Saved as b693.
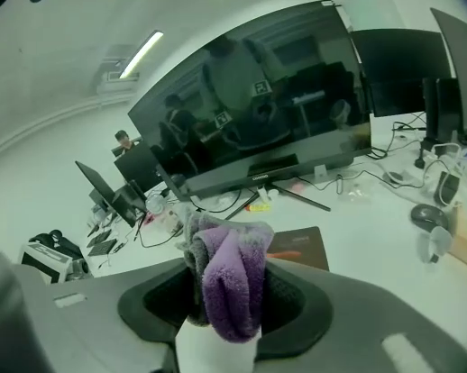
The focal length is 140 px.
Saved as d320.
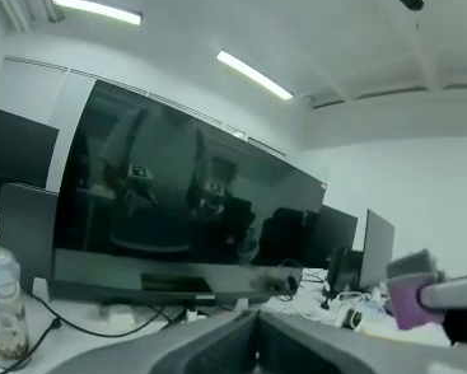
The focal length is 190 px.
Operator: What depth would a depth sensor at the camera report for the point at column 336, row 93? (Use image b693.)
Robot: roughly 8.9 inches
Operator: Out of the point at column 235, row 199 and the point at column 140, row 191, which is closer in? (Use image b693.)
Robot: the point at column 235, row 199
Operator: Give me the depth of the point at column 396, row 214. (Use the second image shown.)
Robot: roughly 83.0 inches
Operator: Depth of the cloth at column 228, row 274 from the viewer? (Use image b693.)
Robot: roughly 2.6 inches
